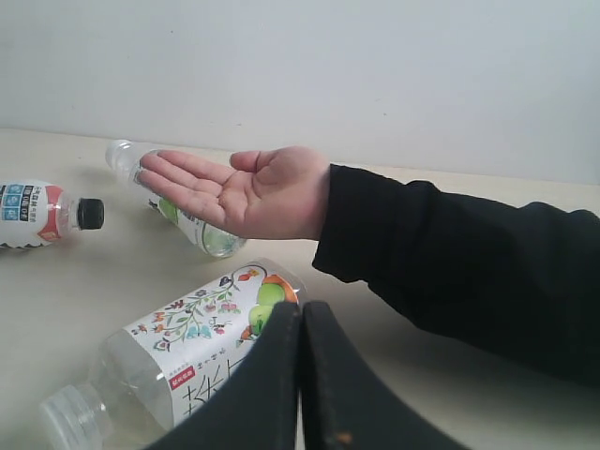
fingertip-to-green-accented bottle at (202,232) lateral offset: 83 millimetres left
fingertips to the floral bottle at (179,352): 63 millimetres left / 89 millimetres down / 107 millimetres forward
forward reach from the jaw tips to the green-accented bottle at (202,232): 282 millimetres
